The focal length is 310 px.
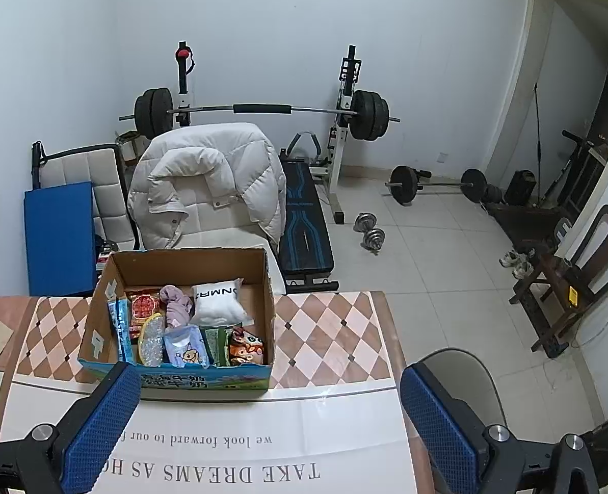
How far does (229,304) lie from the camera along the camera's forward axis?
0.577 meters

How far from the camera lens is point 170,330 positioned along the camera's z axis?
0.549 meters

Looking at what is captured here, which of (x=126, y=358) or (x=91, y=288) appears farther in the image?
(x=91, y=288)

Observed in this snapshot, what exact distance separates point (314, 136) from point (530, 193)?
89.69 inches

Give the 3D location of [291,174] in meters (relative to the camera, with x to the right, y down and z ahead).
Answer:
(-0.081, -0.497, 2.107)

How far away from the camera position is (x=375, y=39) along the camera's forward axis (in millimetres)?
1790

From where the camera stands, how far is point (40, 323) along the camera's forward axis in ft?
1.752

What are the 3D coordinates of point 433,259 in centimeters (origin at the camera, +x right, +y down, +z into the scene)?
(85.9, 6.6, 195.2)

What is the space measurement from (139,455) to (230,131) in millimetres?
1041

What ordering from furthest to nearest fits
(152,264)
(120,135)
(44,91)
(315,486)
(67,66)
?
(120,135) → (67,66) → (44,91) → (152,264) → (315,486)

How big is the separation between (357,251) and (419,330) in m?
0.612

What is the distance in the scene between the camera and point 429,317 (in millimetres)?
1600

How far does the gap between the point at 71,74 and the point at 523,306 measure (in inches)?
117.45

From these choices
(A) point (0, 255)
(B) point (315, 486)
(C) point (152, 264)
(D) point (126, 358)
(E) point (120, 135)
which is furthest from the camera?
(E) point (120, 135)

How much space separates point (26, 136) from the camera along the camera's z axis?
0.810 metres

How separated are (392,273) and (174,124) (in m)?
1.618

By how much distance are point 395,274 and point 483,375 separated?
136.0 centimetres

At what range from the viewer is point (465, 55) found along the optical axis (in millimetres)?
1872

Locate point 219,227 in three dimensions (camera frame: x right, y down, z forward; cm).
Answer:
(-34.1, -8.2, 125.4)

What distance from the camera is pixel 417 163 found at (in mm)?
2545

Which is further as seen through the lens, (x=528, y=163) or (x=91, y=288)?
(x=528, y=163)

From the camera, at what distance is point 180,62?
1492mm

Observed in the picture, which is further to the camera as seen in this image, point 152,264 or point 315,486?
point 152,264
